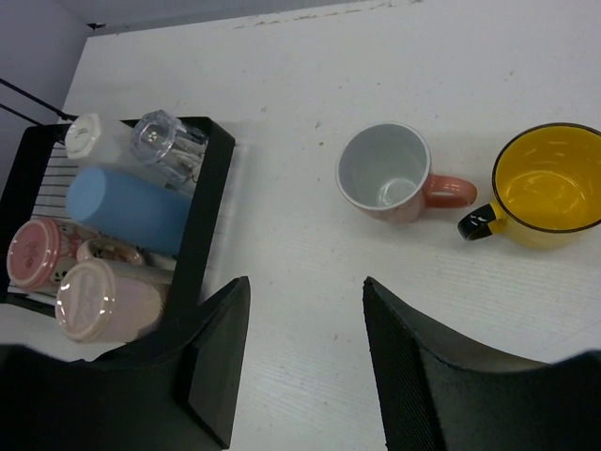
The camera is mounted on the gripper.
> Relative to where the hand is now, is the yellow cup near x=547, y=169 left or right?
Right.
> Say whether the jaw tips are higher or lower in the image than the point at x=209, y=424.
Higher.
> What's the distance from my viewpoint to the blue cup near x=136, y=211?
15.5 inches.
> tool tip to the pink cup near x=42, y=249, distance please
15.0 inches.
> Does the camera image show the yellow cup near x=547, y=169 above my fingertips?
Yes.
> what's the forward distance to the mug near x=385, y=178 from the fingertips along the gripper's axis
8.7 inches.
